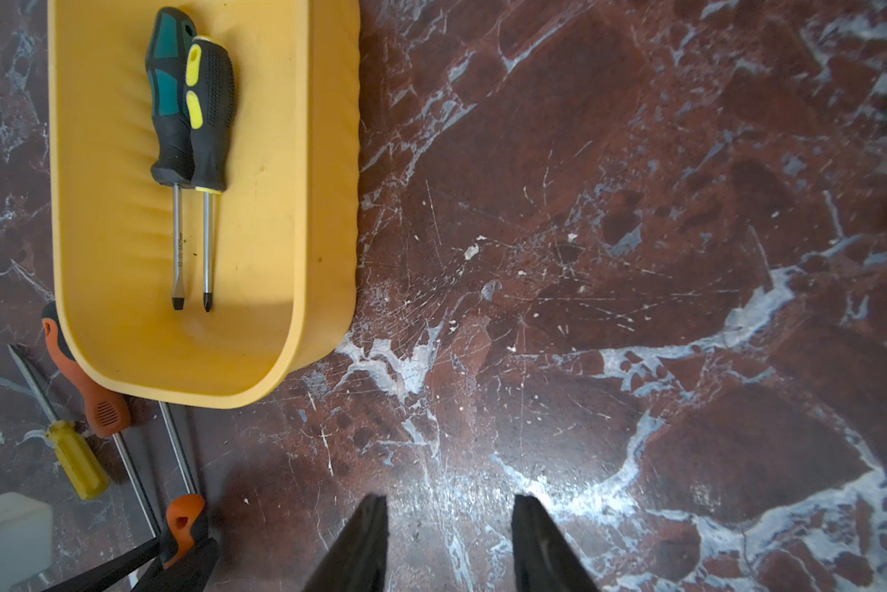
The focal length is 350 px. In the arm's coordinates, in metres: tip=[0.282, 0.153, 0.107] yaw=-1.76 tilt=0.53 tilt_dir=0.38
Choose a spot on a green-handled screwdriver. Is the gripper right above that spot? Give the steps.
Green-handled screwdriver: at (174, 32)
Going straight down, the gripper lands at: (505, 403)
Offset right in the image: about -0.199 m
Offset up in the image: about 0.202 m
Image right, in the arm's axes = (cos(yaw), sin(yaw)) = (cos(-1.76), sin(-1.76)) = (-0.188, -0.982)
Image up, in the arm's axes = (-sin(yaw), cos(yaw)) = (0.982, -0.188)
Move = offset right * image right + offset up * image up = -0.199 * (-0.188, -0.982) + 0.202 * (0.982, -0.188) = (0.236, 0.157) m
Target = tip + move = (0.282, 0.153) + (0.236, 0.157) = (0.518, 0.310) m
Distance to move = sqrt(0.236^2 + 0.157^2) = 0.283 m
Lined up (within 0.02 m)? 0.283 >= 0.02, so no
